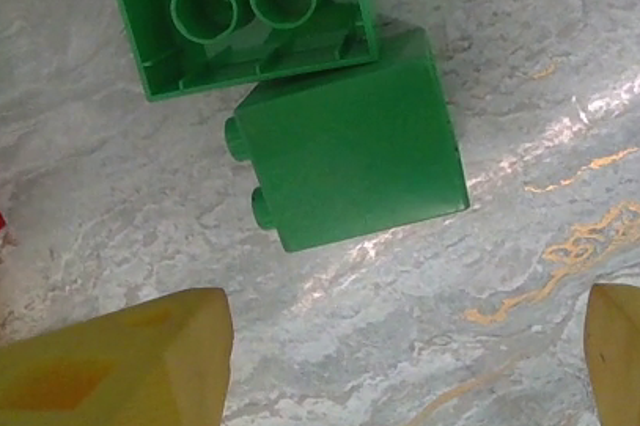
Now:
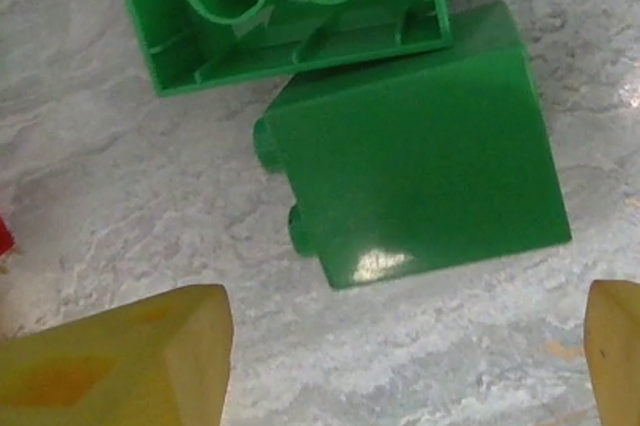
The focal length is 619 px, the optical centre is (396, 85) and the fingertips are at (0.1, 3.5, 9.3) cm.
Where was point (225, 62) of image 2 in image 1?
[202, 74]
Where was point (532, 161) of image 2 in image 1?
[443, 150]
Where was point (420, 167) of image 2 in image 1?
[357, 155]
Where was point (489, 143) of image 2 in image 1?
[408, 134]
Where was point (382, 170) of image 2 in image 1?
[327, 157]
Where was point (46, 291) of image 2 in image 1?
[36, 278]
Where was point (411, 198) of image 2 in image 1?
[350, 183]
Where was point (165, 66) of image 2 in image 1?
[154, 77]
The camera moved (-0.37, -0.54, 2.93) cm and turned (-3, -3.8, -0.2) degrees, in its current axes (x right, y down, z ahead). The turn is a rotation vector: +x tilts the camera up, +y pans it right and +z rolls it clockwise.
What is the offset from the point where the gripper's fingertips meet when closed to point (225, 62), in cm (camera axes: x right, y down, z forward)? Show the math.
Same point in image 1: (202, 74)
Lens distortion: small
Corrected for the turn = (202, 74) rotated by (3, 3.8, 0.2) degrees = (246, 41)
Shift in x = 246 - 225 = 21 px
Pixels from centre = 246 - 396 = -150 px
Depth = (focal length * move right - pixels from centre * move ahead) / shift = (619 * (-0.37) - (-150) * 2.93) / 21 = (-229.03 - (-439.5)) / 21 = 210.47 / 21 = 10.0 cm
Right of the camera = (x - centre x) * depth / focal length = (225 - 396) * 10.0 / 619 = -2.8 cm
Down from the camera = (y - centre y) * depth / focal length = (62 - 85) * 10.0 / 619 = -0.4 cm
Offset = (right, down, depth) - fingertips = (-2.8, -0.4, 10.0) - (0.1, 3.5, 9.3) = (-2.9, -3.9, 0.7) cm
If I closed now, would that point be between the fingertips? no
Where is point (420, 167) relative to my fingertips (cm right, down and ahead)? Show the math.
Same point in image 1: (357, 155)
Lens distortion: small
Corrected for the turn = (357, 155) rotated by (3, 3.8, 0.2) degrees = (398, 122)
Shift in y = 122 - 167 = -45 px
Pixels from centre = 122 - 85 = 37 px
Depth = (focal length * move down - pixels from centre * move ahead) / shift = (619 * (-0.54) - 37 * 2.93) / (-45) = (-334.26 - 108.41) / (-45) = -442.67 / (-45) = 9.8 cm
Right of the camera = (x - centre x) * depth / focal length = (420 - 396) * 9.8 / 619 = 0.4 cm
Down from the camera = (y - centre y) * depth / focal length = (167 - 85) * 9.8 / 619 = 1.3 cm
Offset = (right, down, depth) - fingertips = (0.4, 1.3, 9.8) - (0.1, 3.5, 9.3) = (0.3, -2.2, 0.5) cm
If I closed now, would that point be between the fingertips? maybe
